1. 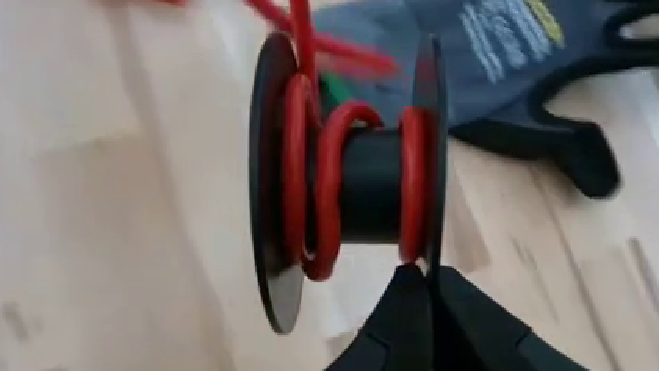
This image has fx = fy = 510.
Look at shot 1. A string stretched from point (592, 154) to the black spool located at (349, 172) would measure 0.179 metres.
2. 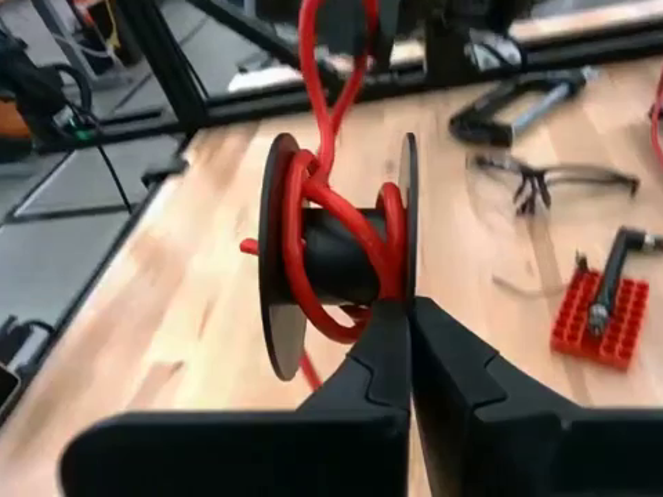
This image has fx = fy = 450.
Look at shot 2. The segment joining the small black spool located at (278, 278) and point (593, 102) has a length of 0.477 metres.
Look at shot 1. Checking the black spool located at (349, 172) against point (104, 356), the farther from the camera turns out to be point (104, 356).
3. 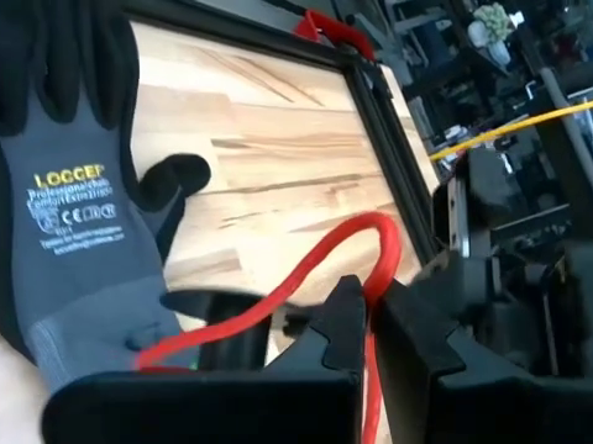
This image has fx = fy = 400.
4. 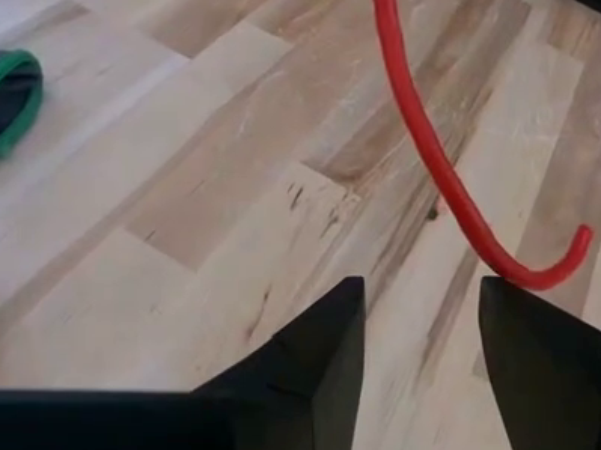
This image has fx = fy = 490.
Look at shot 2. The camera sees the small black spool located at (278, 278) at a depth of 0.121 metres.
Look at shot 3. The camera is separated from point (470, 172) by 0.183 metres.
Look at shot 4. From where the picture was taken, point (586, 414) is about 0.056 metres away.
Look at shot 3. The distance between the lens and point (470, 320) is 0.161 metres.
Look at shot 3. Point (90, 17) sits 0.223 metres from the camera.
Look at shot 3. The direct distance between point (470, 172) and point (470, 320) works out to 0.069 metres.
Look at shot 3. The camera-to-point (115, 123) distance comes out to 0.226 metres.
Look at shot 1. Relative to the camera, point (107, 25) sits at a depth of 0.235 metres.
